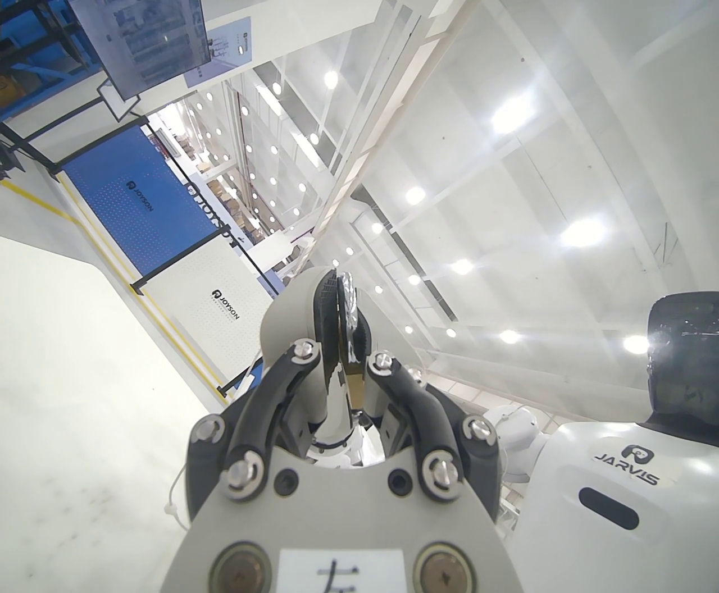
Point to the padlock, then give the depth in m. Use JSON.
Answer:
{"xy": [350, 315], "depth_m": 0.142}

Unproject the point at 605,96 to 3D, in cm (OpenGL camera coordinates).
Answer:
(239.1, 187.1, -222.8)

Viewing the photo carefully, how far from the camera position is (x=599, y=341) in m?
3.63

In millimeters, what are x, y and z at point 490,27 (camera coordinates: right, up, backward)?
(1480, 2834, -2576)

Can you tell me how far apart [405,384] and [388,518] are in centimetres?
4.4

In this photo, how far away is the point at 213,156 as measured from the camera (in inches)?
299.89

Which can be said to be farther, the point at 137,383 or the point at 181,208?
the point at 181,208

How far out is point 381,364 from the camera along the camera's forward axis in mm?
112

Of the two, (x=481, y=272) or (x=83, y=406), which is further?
(x=481, y=272)

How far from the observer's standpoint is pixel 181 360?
209.4 cm

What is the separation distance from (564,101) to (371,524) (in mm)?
3630

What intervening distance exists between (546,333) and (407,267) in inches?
113.04

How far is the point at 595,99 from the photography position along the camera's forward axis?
2284 millimetres

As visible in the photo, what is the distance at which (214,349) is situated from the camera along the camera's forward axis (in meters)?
2.32

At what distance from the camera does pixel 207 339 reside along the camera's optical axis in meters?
2.30

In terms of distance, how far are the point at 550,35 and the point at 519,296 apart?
3305mm

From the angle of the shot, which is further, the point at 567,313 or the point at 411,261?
the point at 411,261

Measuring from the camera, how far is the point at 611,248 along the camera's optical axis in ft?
9.32
